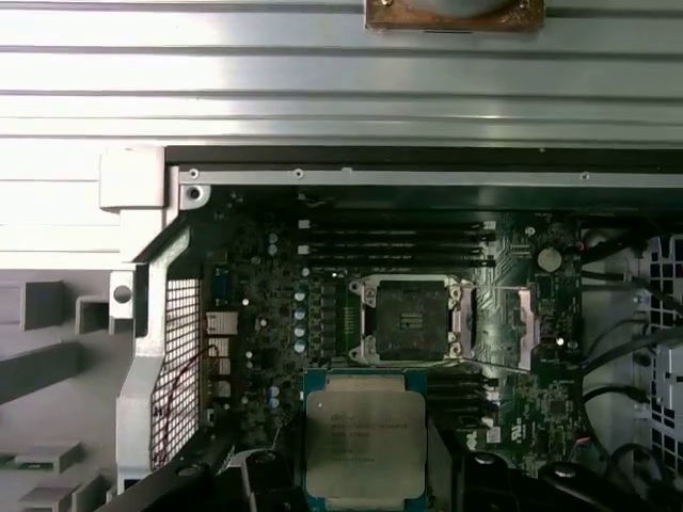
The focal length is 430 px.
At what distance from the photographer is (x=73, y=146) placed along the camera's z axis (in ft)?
1.221

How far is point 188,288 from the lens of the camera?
0.955 ft

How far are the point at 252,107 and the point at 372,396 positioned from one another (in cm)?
30.3

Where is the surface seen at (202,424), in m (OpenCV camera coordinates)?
(-0.102, 0.122, 0.314)

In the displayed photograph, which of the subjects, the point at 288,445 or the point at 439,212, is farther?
the point at 439,212

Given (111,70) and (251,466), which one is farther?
(111,70)

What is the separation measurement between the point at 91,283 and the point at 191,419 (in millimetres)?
160

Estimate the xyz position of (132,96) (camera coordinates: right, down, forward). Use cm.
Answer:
(-18.4, -14.6, 37.4)

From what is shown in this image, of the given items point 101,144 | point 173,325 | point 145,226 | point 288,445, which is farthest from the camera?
point 101,144

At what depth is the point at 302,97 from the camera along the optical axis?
0.375 meters

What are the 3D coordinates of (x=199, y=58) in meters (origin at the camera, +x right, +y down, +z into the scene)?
(-0.125, -0.181, 0.375)

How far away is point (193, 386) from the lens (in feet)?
0.988

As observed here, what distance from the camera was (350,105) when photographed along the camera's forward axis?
1.231ft

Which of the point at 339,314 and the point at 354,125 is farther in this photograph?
the point at 354,125

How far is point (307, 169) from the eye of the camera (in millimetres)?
202

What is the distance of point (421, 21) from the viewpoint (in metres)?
0.365

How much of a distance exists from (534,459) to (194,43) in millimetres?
463

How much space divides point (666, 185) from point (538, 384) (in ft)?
0.665

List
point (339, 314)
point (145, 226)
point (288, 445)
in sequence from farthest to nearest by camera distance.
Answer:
point (339, 314) > point (145, 226) > point (288, 445)

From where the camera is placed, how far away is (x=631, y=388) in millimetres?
359

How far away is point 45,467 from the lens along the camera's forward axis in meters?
0.337

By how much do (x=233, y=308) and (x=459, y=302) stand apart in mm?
181

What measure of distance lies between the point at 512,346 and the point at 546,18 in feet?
0.962
